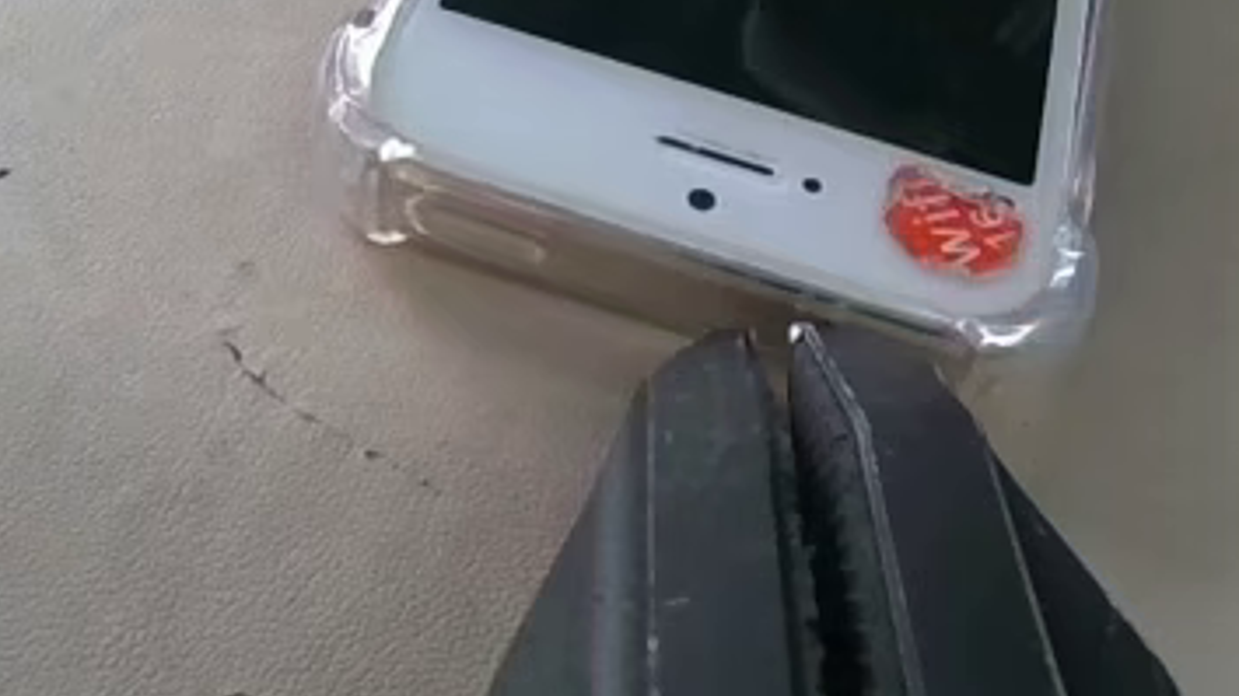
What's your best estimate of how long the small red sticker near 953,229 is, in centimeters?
1.0 centimeters
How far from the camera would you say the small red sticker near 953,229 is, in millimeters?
103 millimeters
